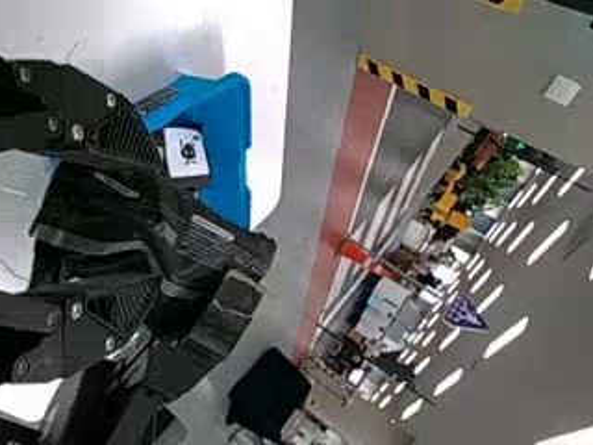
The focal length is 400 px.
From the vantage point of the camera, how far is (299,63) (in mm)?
2200

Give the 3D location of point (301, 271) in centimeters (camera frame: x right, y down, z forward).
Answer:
(5.0, 54.0, 441.8)

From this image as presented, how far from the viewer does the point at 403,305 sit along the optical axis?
8265 mm

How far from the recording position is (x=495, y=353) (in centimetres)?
540.9

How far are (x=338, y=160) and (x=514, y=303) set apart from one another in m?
4.089

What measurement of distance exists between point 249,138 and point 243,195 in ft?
0.355

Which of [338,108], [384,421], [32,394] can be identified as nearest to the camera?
[32,394]

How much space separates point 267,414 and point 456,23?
4.099 m

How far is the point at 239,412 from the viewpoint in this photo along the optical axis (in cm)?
449.6

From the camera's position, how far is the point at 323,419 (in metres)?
6.630

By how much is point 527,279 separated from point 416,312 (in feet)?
9.472

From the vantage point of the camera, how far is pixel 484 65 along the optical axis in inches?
85.99

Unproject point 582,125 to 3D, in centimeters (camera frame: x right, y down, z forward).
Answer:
(147.6, -50.3, 207.2)

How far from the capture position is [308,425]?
6.745m

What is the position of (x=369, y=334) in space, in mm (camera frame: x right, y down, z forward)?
(1528, 2346, 8408)

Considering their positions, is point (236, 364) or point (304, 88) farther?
point (236, 364)

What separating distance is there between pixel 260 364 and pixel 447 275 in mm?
5979

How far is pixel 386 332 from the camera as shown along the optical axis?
8.390 metres

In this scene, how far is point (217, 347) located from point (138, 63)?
0.306m

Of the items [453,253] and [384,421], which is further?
[453,253]

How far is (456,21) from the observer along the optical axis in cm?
214.2

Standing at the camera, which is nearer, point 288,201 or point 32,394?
point 32,394

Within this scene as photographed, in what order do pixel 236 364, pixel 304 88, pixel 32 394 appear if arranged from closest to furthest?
pixel 32 394
pixel 304 88
pixel 236 364
